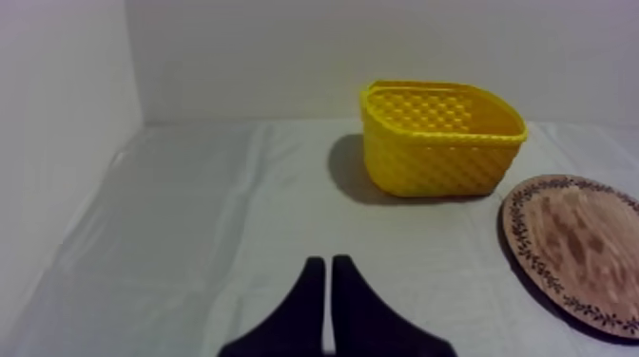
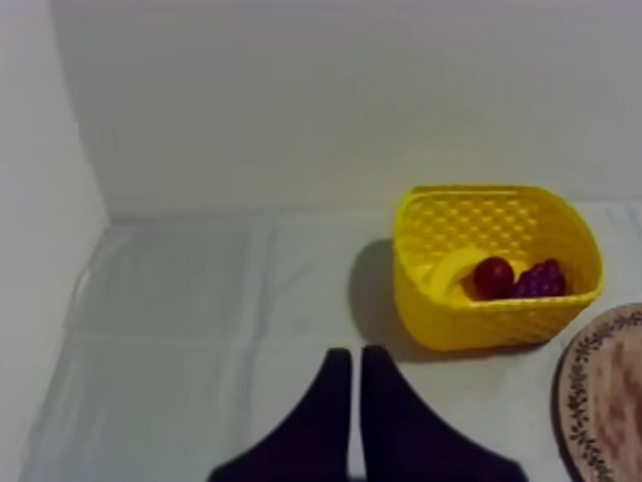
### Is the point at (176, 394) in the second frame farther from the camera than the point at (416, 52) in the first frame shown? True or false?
False.

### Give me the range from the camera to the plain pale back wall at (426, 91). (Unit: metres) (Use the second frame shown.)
Approx. 0.622 m.

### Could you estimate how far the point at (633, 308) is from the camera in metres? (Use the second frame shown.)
Approx. 0.536 m.

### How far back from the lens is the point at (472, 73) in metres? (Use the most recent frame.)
Approx. 0.604 m.

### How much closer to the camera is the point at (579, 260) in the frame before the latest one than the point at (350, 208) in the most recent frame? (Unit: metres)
0.379 m.

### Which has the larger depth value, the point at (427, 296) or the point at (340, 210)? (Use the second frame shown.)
The point at (340, 210).

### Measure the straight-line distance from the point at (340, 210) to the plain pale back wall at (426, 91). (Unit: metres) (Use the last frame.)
Approx. 0.216 m.

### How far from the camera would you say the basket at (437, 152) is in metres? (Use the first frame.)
Approx. 0.420 m.

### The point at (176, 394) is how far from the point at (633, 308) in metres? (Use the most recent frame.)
Approx. 0.565 m.

